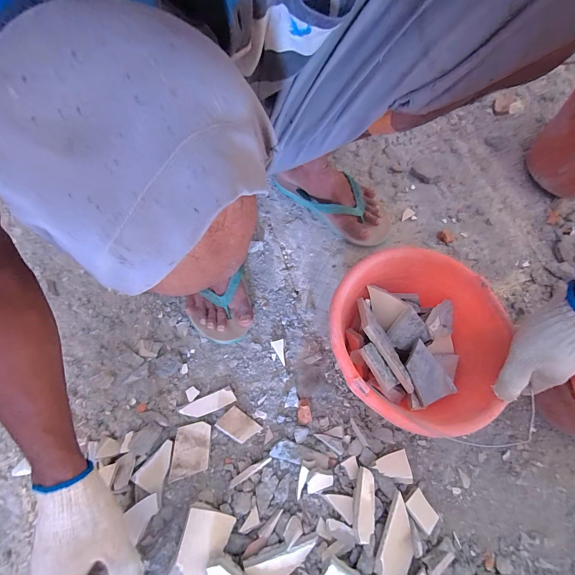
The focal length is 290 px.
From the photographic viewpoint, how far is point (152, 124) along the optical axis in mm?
109

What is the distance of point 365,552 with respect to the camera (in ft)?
1.337

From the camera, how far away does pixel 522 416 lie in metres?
0.490

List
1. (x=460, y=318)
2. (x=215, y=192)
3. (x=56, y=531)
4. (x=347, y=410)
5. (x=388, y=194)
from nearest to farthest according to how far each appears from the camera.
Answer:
1. (x=215, y=192)
2. (x=56, y=531)
3. (x=460, y=318)
4. (x=347, y=410)
5. (x=388, y=194)

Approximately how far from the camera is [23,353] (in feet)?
1.081

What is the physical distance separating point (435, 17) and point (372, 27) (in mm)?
62

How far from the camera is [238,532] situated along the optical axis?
428 millimetres

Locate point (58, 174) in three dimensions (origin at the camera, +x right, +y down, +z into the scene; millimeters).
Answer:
(-81, -40, 111)

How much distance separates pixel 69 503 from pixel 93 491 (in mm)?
23

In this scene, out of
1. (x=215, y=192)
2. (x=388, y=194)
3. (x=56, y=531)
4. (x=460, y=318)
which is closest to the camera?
(x=215, y=192)

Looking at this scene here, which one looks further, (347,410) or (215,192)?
(347,410)

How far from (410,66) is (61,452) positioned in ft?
1.702

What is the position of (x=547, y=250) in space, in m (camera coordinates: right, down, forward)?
(0.539, -0.075, 0.580)

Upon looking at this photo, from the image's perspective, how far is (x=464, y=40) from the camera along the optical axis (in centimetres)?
23.1

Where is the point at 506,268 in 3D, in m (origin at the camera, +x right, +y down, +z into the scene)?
(0.442, -0.037, 0.566)

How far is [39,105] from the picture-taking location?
106 mm

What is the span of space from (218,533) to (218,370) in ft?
0.767

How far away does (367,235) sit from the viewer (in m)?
0.567

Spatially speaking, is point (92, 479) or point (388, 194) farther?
point (388, 194)

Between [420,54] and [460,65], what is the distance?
34 millimetres

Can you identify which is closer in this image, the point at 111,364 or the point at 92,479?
the point at 92,479

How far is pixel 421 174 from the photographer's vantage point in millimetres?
617

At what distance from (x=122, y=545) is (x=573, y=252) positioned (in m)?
0.868
